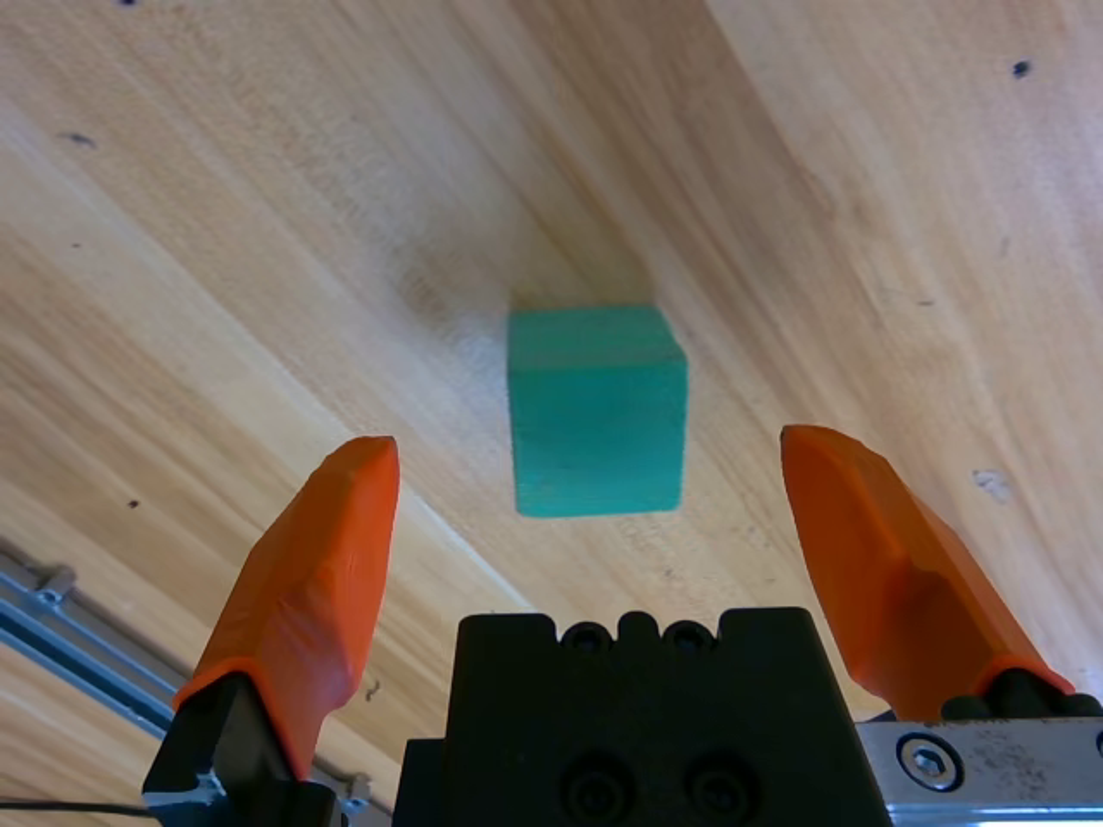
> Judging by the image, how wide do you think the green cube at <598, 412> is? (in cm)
Something like 3.9 centimetres.
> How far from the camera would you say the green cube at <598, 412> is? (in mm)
About 152 millimetres.
